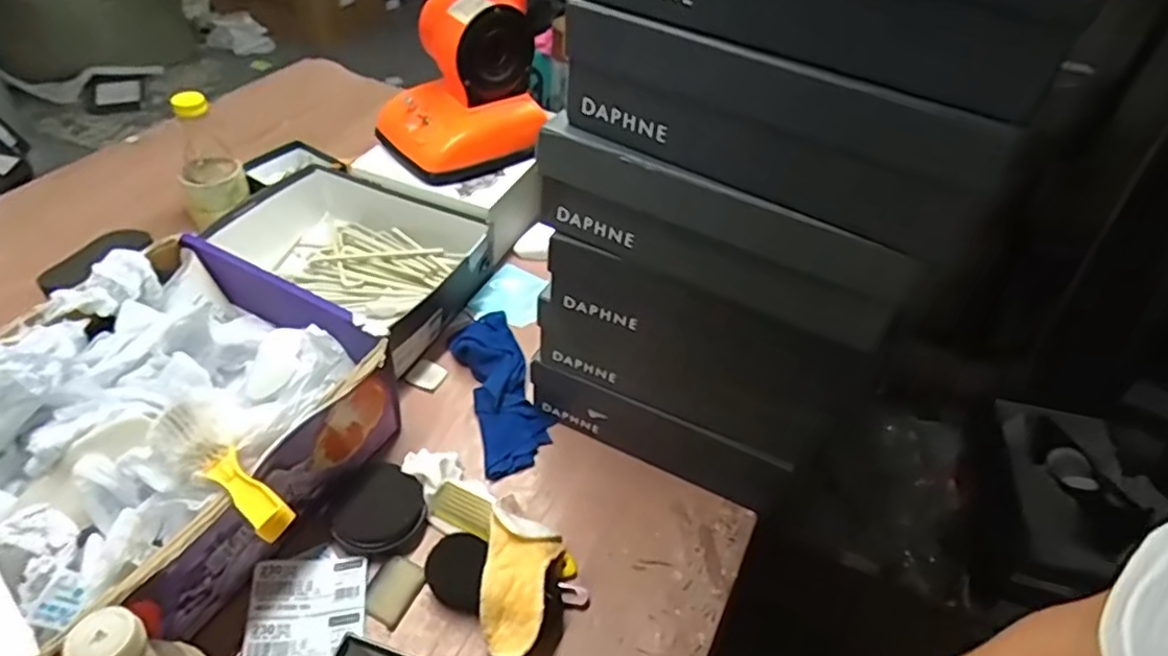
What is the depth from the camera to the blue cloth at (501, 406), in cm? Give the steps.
Edge pixels: (483, 315), (527, 469)
Physical size across the view ≈ 19.7 cm
Apparent size = √((527 - 483)² + (469 - 315)²) = 160 px
Focal length ≈ 680 px
Distance = focal length × physical size / apparent size = 680 × 19.7 / 160 = 83.7 cm
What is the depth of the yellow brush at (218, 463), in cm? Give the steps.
Edge pixels: (165, 410), (286, 530)
Physical size across the view ≈ 14.1 cm
Apparent size = √((286 - 165)² + (530 - 410)²) = 170 px
Distance = focal length × physical size / apparent size = 680 × 14.1 / 170 = 56.4 cm
